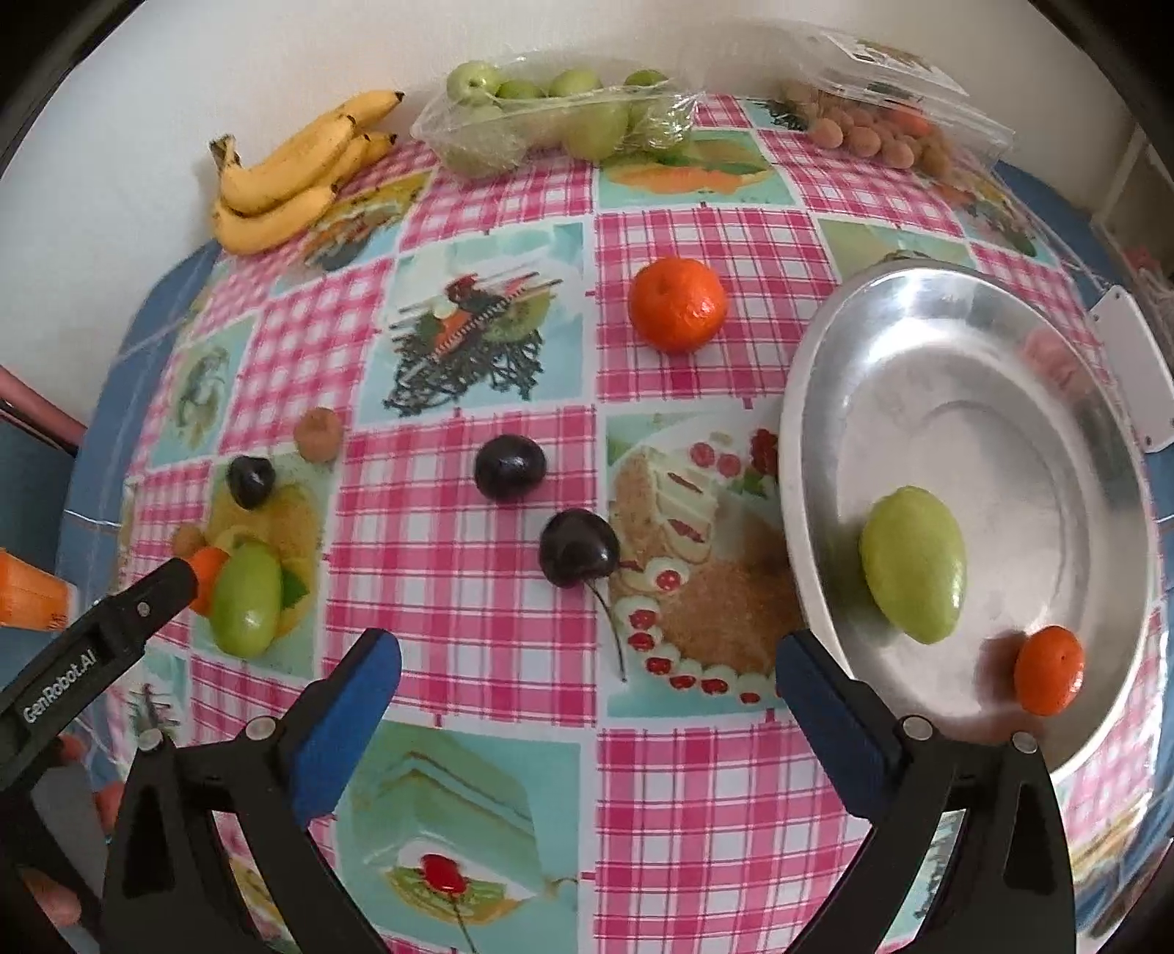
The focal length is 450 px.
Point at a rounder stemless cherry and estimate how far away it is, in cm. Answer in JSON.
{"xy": [510, 467], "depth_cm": 15.7}
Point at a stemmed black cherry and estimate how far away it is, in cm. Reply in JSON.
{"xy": [579, 547], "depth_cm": 14.7}
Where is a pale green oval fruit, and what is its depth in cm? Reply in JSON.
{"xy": [913, 565], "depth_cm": 11.2}
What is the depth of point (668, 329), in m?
0.158
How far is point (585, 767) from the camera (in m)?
0.140
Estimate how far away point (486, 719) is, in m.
0.151
